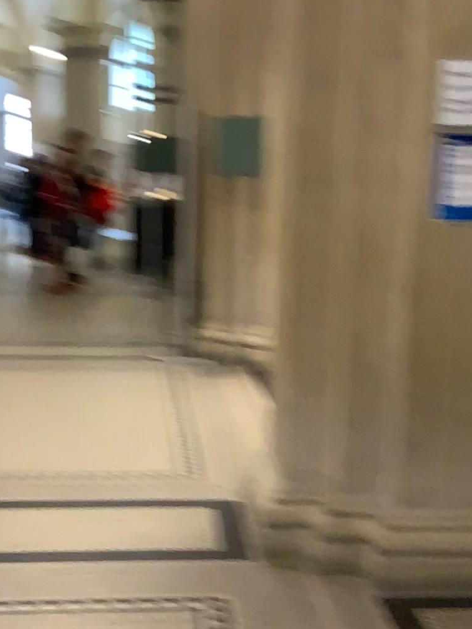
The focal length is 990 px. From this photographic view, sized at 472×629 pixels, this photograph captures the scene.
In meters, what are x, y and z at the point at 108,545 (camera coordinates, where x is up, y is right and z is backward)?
(-0.90, -0.50, -3.82)

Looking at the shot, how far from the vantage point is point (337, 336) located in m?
3.69

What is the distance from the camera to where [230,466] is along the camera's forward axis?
15.8 ft

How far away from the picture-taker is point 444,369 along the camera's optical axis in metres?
3.51

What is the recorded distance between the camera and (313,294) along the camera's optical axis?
147 inches

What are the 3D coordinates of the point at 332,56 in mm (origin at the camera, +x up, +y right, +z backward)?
(906, 340, -3577)

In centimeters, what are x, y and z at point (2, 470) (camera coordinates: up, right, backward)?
(-74, -110, -462)

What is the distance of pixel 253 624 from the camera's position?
3183 millimetres

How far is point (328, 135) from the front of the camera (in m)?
3.61

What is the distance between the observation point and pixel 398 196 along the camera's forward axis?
3.48m

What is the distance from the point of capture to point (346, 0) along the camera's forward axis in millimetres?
3526

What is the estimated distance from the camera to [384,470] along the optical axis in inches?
142
